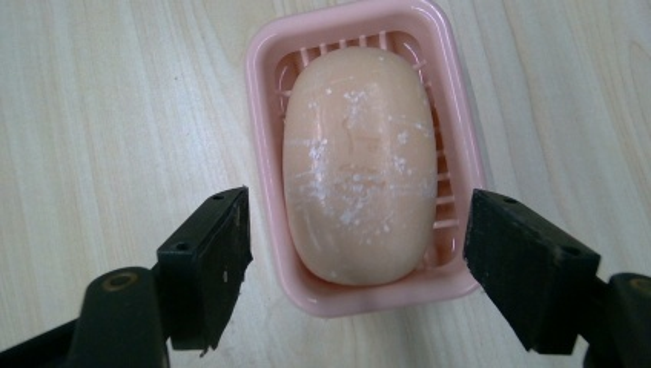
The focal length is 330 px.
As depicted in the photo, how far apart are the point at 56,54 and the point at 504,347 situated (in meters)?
0.271

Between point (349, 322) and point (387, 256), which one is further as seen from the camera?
point (349, 322)

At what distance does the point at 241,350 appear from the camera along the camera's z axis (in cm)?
16.0

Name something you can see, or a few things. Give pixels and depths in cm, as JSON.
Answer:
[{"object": "dish", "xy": [264, 115], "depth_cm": 13.2}, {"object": "soap", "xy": [356, 164], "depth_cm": 11.7}]

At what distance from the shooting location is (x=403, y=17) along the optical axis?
0.435 ft

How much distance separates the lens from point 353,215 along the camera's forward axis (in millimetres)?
116

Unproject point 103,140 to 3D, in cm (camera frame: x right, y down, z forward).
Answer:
(-11.6, -2.3, 17.3)

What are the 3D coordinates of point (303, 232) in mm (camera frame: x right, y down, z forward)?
(-8, 18, 123)

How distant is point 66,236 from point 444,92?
196 mm

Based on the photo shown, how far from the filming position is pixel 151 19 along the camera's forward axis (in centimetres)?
17.5

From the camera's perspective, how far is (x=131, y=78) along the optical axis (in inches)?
6.86

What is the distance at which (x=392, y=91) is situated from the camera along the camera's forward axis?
0.393 ft

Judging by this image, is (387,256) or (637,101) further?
(637,101)

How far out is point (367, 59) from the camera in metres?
0.124

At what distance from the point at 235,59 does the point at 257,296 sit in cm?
11.9

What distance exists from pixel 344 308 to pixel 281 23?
115 mm

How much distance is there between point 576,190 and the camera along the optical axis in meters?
0.153
